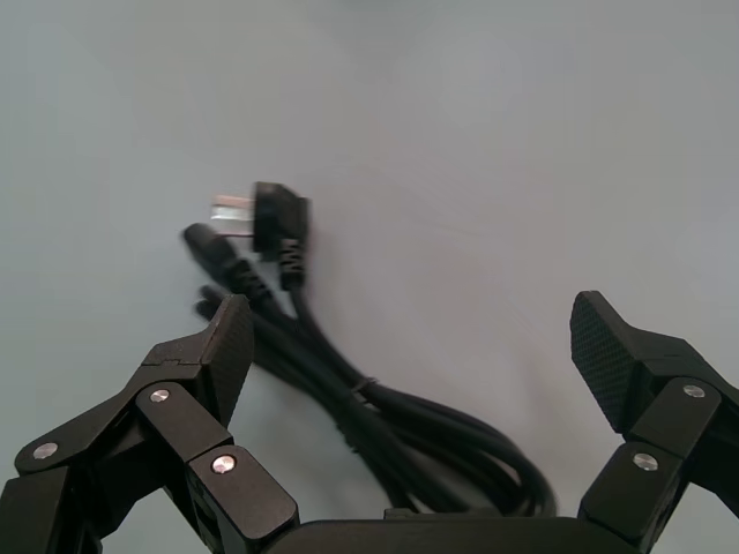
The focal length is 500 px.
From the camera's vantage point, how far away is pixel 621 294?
0.25m

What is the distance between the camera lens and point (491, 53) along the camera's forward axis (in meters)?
0.32

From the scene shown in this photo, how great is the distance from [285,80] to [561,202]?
191mm

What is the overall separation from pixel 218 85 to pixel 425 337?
216mm

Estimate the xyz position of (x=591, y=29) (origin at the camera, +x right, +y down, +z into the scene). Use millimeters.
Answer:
(144, -161, 323)

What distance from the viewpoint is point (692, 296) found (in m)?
0.25

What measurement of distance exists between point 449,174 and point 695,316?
14.6cm

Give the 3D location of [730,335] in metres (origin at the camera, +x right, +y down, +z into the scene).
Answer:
(0.176, 0.028, 0.240)

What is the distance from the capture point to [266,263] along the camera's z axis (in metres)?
0.27

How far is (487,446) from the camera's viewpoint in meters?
0.21

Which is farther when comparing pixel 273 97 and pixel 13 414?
pixel 273 97

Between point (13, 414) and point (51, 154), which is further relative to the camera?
point (51, 154)

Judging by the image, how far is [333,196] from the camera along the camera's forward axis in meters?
0.29

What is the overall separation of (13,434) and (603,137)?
352 mm

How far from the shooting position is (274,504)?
0.09 meters

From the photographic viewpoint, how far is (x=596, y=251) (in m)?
0.26

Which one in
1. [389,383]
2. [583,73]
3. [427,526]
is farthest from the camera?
[583,73]

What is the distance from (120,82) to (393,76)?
7.30 inches

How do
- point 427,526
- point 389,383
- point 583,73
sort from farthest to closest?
point 583,73 → point 389,383 → point 427,526

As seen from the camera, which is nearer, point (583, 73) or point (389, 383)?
point (389, 383)

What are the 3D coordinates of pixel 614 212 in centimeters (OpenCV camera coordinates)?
(13.3, -3.5, 26.9)

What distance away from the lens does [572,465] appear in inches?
8.81

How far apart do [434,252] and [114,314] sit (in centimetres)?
17.4
